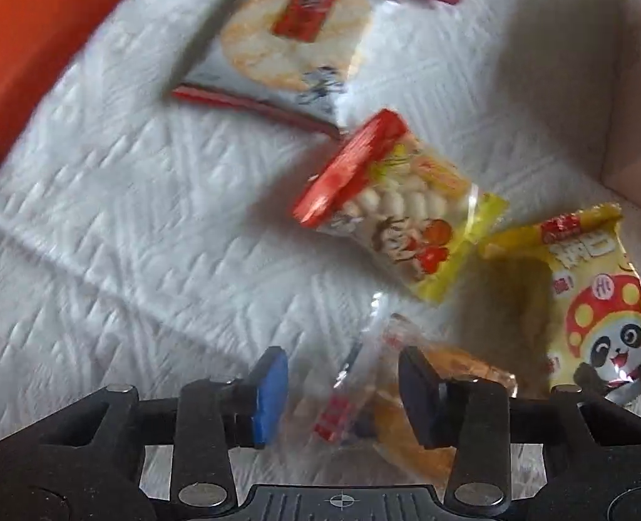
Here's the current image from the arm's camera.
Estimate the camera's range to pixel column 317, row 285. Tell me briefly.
About 206 millimeters from the camera.

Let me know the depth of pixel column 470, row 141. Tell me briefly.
Looks like 226 millimeters.

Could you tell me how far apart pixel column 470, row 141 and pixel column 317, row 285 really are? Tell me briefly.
About 108 millimeters.

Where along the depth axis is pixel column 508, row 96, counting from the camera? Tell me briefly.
Depth: 234 millimeters.

